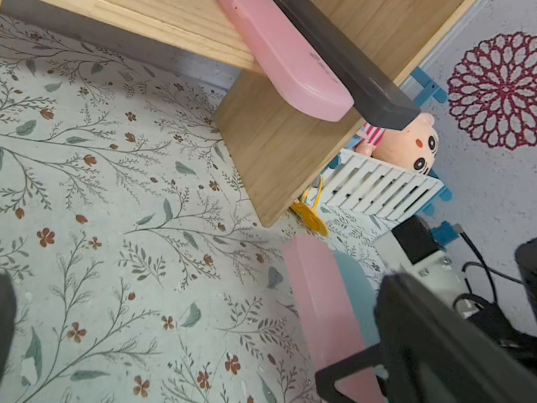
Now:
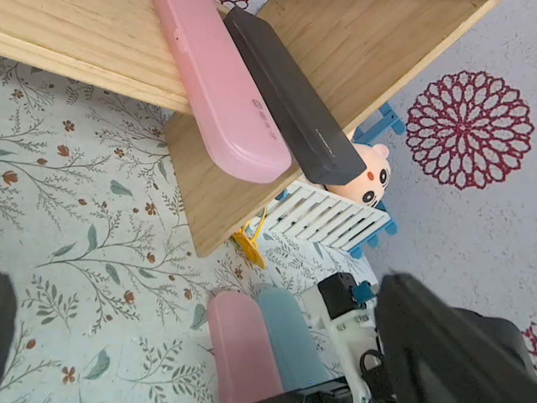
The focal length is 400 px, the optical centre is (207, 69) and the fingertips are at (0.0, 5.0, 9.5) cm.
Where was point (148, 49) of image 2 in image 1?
[213, 18]
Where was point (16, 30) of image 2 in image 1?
out of view
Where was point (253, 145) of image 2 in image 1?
[320, 84]
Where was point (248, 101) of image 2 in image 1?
[307, 53]
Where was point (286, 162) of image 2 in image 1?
[350, 102]
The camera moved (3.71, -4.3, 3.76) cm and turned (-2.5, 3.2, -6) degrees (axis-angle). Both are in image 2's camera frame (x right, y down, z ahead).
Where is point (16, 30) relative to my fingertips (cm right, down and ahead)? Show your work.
In image 1: out of view, so can't triangulate
Depth by eye ≈ 24.1 cm
Right of the camera ≈ -11.4 cm
Down from the camera ≈ -2.2 cm
From the fingertips = (right, down, depth) − fingertips = (-11.4, -2.2, 24.1) − (0.0, 5.0, 9.5) = (-11.4, -7.2, 14.6) cm
Would the fingertips close on that exact spot? no
